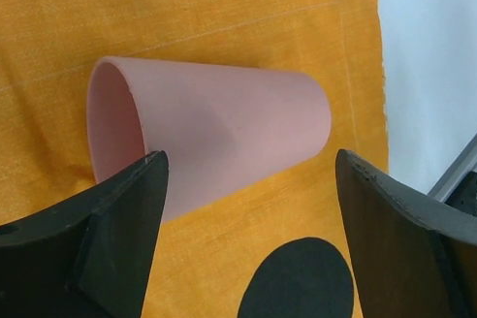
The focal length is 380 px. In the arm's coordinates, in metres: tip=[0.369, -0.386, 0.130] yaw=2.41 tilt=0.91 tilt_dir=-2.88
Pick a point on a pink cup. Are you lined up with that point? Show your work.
Pink cup: at (223, 126)
Where the gripper would land if it went straight down: (211, 145)
Offset right in the picture ≈ 0.009 m
Offset up in the picture ≈ 0.008 m
Picture right, in the arm's axes = (cos(yaw), sin(yaw)) = (cos(2.41), sin(2.41)) = (-0.744, 0.668)
Picture up, in the arm's axes = (-sin(yaw), cos(yaw)) = (-0.668, -0.744)
Move = offset right * picture right + offset up * picture up = 0.009 * (-0.744, 0.668) + 0.008 * (-0.668, -0.744) = (-0.012, 0.000) m
Goal = tip + move = (0.369, -0.386) + (-0.012, 0.000) = (0.357, -0.386) m
Length of the move = sqrt((-0.012)^2 + 0.000^2) = 0.012 m
Lined up (within 0.02 m)? 0.012 < 0.02, so yes
